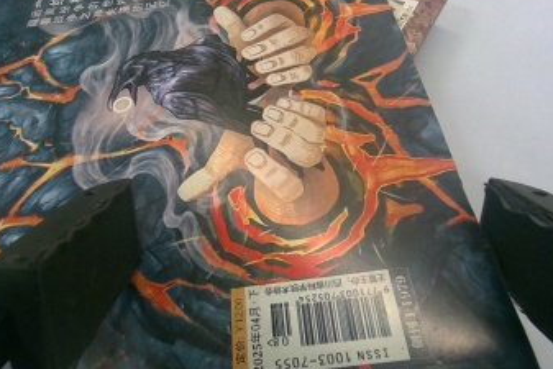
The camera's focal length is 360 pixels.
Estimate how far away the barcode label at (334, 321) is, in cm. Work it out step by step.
Physical span ≈ 4.0 cm
Endpoints: (231, 332), (414, 313)
Span in pixels = √((414 − 231)² + (332 − 313)²) = 184 px
Distance from the camera = focal length × physical span / span in pixels = 360 × 4.0 / 184 = 7.8 cm
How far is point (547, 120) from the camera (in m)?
0.141
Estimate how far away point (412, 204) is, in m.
0.087
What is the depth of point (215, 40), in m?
0.126
